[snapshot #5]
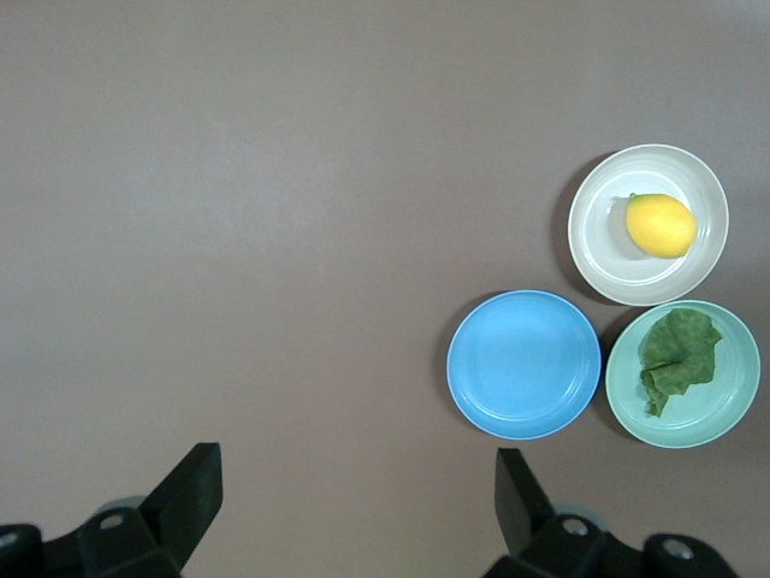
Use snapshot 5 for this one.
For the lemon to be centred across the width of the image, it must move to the left.
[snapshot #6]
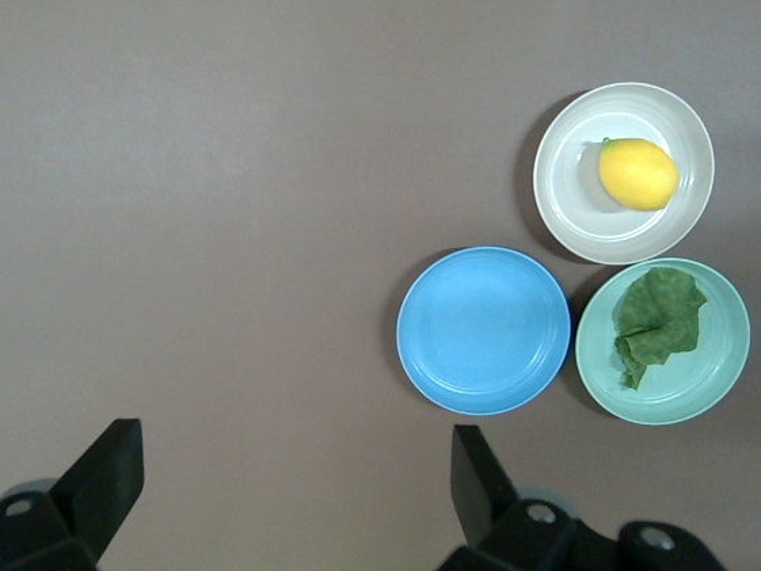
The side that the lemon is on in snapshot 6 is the right.
